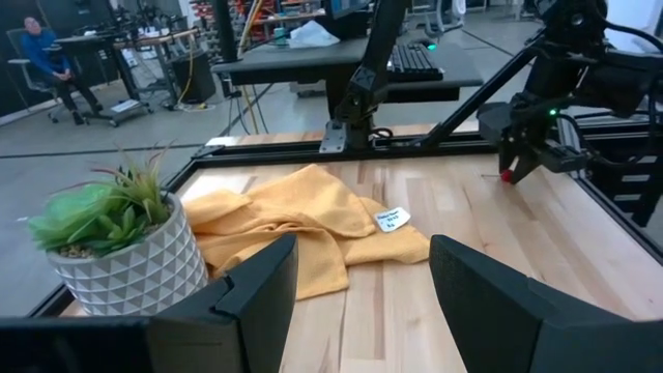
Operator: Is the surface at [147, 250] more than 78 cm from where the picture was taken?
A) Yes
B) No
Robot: B)
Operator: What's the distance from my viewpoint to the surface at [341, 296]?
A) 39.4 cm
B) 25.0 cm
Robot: A)
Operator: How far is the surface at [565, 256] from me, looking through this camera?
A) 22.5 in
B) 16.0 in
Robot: B)
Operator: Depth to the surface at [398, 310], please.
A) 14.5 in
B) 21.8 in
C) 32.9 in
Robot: A)
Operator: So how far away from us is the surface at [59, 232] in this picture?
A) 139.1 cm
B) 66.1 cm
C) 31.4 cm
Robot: C)
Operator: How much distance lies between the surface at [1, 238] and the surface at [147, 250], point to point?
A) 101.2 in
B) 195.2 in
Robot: A)
